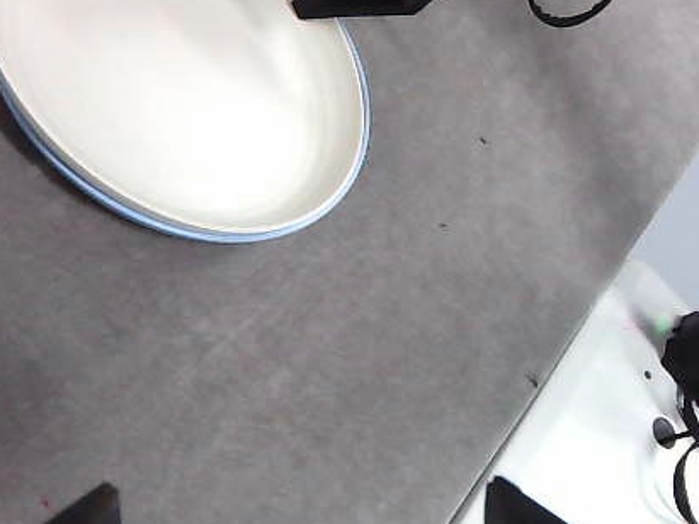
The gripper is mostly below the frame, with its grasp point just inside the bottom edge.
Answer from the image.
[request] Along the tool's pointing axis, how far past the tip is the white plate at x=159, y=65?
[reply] 31.6 cm
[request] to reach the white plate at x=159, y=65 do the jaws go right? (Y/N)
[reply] N
